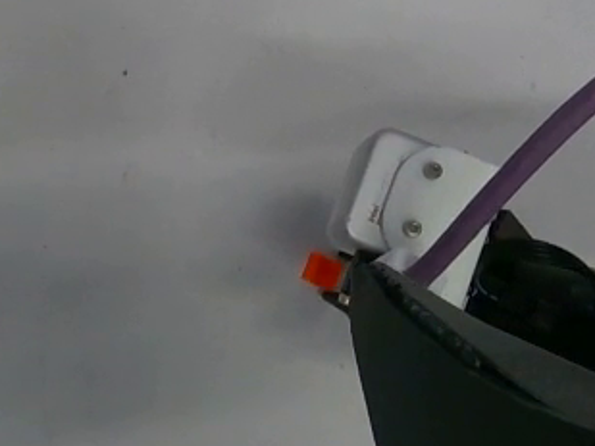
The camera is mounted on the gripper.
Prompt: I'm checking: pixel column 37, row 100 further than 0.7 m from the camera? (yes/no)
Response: no

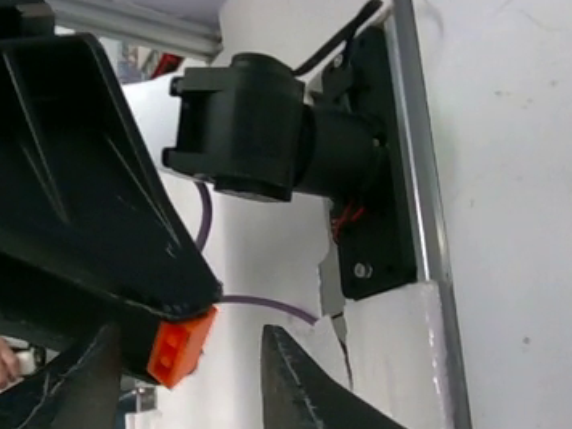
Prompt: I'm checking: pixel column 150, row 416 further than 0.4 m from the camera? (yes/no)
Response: yes

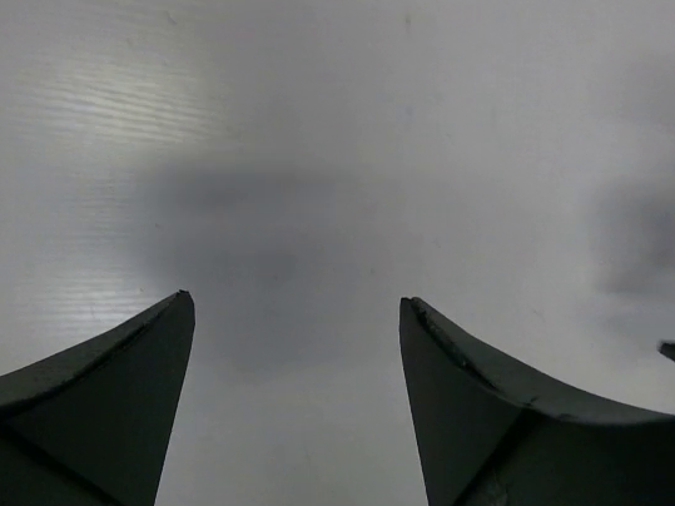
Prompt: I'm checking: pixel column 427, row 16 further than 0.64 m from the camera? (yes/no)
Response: no

